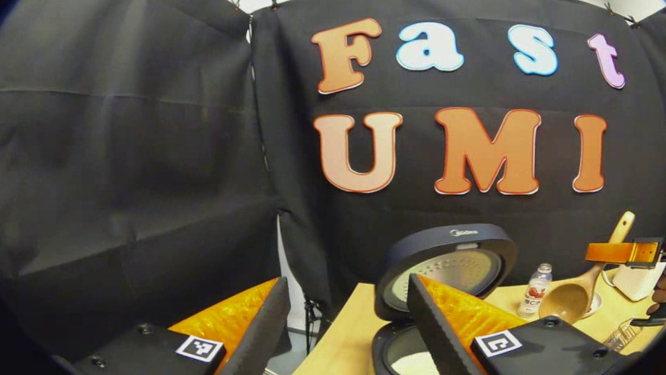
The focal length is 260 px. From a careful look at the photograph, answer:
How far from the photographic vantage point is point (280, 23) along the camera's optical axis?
3.222 ft

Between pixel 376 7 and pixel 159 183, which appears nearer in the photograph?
pixel 159 183

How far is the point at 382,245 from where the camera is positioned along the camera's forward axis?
3.335ft

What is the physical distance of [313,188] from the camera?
3.768 feet

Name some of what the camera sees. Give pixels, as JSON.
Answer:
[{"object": "wooden spoon", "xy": [569, 301]}, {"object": "rice cooker", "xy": [415, 366]}]

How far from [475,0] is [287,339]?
7.201 feet

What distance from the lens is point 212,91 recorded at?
2.638ft

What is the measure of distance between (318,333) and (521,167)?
1427 millimetres

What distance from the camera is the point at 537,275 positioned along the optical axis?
20.43 inches

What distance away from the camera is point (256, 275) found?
1.012m

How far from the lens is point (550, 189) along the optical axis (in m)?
0.660

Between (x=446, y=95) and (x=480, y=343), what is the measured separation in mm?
900

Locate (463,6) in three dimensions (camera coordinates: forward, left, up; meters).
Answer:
(0.663, -0.510, 0.787)

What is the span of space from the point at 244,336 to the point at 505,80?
99.2 centimetres

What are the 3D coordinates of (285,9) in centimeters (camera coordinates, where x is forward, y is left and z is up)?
(95.3, 24.5, 97.6)

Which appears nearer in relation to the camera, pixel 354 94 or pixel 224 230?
pixel 224 230

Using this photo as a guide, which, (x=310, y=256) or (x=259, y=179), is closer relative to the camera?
(x=259, y=179)

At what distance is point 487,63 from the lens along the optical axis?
2.270ft
